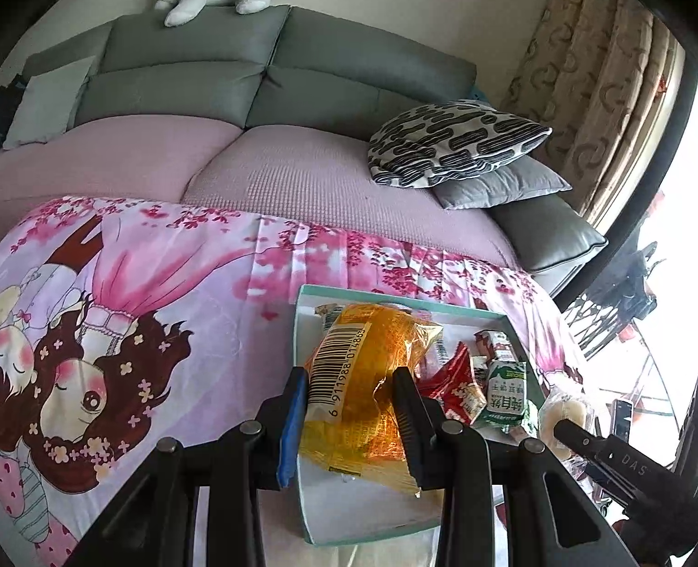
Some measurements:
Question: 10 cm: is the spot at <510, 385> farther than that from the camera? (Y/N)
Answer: Y.

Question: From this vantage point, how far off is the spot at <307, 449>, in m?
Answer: 0.102 m.

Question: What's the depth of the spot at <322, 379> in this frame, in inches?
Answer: 4.3 in.

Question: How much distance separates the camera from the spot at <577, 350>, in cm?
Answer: 41.5 cm.

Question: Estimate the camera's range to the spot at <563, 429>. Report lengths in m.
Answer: 0.156 m.

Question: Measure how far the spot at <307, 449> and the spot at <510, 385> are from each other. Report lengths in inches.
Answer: 8.7 in.

